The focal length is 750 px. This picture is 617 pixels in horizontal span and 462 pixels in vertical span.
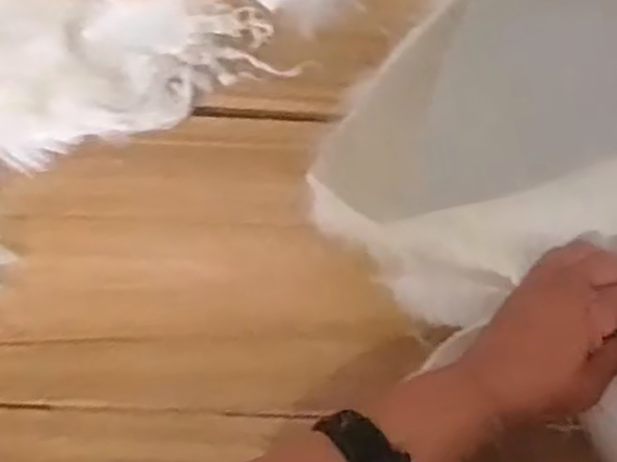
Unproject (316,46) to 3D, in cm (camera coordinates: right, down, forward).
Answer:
(0.8, -12.7, 52.3)

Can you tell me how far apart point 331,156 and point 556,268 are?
15.7 centimetres

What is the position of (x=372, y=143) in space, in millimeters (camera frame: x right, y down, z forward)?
(42, -55, 475)

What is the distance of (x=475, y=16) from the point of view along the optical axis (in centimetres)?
47.5

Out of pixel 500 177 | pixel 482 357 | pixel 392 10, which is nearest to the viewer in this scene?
pixel 482 357

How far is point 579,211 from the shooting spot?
0.45 meters

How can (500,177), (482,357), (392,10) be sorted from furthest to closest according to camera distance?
(392,10), (500,177), (482,357)

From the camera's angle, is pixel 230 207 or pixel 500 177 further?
pixel 230 207

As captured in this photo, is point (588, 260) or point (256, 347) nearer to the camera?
point (588, 260)

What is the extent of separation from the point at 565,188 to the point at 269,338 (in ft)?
0.69

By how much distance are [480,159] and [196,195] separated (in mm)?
188

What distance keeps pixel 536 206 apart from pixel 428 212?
2.68 inches

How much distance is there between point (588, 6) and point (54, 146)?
358 millimetres

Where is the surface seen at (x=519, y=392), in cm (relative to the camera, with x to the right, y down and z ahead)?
(11.2, 8.7, 38.9)

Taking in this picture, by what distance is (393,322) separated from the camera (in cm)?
48.2

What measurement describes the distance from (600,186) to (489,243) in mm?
78

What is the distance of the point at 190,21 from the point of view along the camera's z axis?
535 millimetres

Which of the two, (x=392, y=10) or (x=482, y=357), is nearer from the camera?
(x=482, y=357)

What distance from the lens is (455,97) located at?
1.541ft

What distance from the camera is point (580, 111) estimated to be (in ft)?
1.45

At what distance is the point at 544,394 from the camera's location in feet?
1.28

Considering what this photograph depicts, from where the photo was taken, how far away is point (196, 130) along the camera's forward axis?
1.726ft

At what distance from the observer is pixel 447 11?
48.2cm
